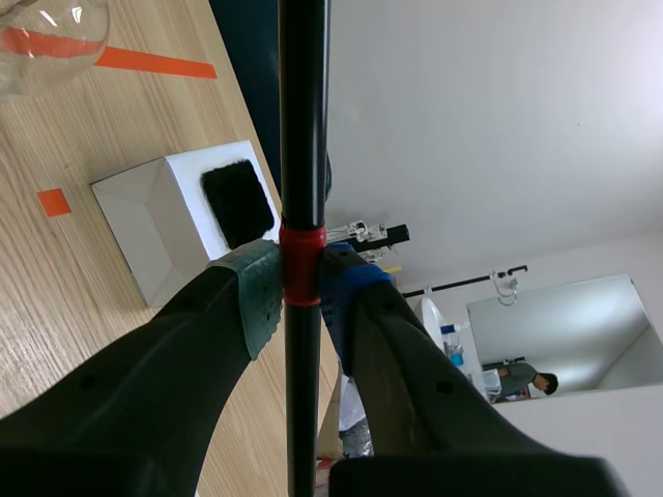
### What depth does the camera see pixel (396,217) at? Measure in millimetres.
2137mm

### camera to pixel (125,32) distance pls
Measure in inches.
15.8in

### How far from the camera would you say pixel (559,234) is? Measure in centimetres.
233.7cm

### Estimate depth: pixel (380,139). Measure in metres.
1.641m

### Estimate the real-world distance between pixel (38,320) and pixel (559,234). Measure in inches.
100.6in

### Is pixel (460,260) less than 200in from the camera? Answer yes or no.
Yes

